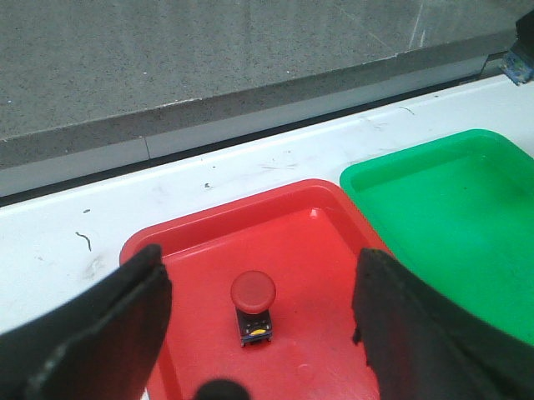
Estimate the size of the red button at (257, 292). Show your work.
Actual size ≈ 3.8 cm
Opposite edges: (230, 292), (275, 292)
Size in pixels = 275 − 230 = 45 px
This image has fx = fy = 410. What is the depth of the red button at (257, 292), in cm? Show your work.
Distance = focal length × actual size ÷ size in pixels = 410 × 3.8 ÷ 45 = 34.6 cm
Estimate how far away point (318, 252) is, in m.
0.46
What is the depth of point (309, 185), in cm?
49.6
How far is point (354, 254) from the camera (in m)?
0.46
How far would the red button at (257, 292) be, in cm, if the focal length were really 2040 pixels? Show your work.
Distance = focal length × actual size ÷ size in pixels = 2040 × 3.8 ÷ 45 = 172.3 cm
